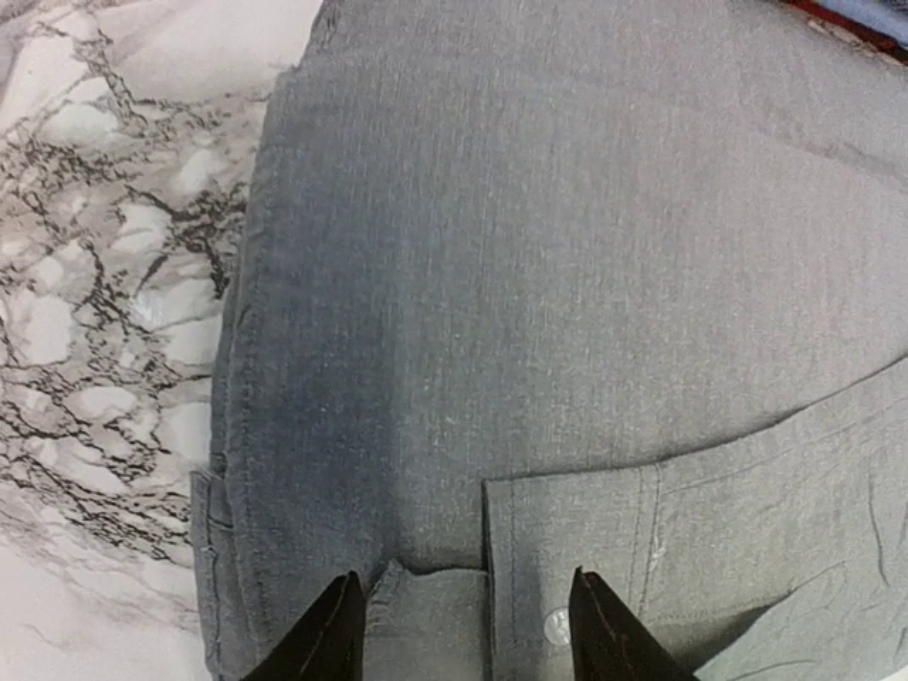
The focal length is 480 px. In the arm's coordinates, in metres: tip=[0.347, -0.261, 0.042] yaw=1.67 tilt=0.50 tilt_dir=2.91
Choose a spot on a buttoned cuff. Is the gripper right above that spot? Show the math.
Buttoned cuff: at (624, 566)
Spot straight below the gripper: (448, 549)
Gap right in the image ≈ 0.053 m
Gap up in the image ≈ -0.011 m
Image right, in the arm's axes = (cos(yaw), sin(yaw)) = (cos(1.67), sin(1.67)) = (-0.099, 0.995)
Image up, in the arm's axes = (-sin(yaw), cos(yaw)) = (-0.995, -0.099)
Move = gap right × image right + gap up × image up = 0.053 × (-0.099, 0.995) + (-0.011) × (-0.995, -0.099) = (0.006, 0.054) m
New position = tip + move = (0.347, -0.261) + (0.006, 0.054) = (0.353, -0.207) m
Distance to move = √(0.006² + 0.054²) = 0.054 m
Lined up (within 0.02 m)? 0.054 ≥ 0.02, so no
